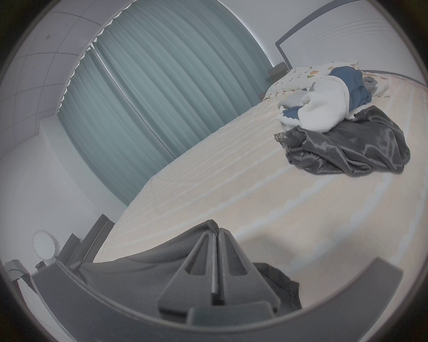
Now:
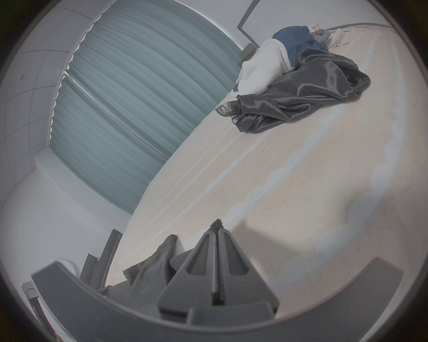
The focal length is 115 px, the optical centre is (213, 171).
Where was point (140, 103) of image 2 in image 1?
[160, 96]
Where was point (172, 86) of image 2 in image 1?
[196, 86]
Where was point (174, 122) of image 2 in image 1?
[191, 123]
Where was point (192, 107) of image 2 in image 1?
[212, 113]
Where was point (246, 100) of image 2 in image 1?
[312, 137]
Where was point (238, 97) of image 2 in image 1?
[301, 129]
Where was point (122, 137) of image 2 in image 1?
[133, 125]
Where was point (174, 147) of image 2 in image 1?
[185, 148]
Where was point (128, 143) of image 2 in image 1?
[139, 133]
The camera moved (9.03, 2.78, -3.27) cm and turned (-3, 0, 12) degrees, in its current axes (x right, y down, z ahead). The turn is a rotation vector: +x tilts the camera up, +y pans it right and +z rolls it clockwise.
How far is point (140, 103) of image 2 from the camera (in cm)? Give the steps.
In image 1: (160, 96)
Lens distortion: too large to triangulate
Depth by eye ≈ 115.2 cm
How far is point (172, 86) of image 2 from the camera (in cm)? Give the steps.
In image 1: (196, 86)
Lens distortion: too large to triangulate
Depth by eye ≈ 111.9 cm
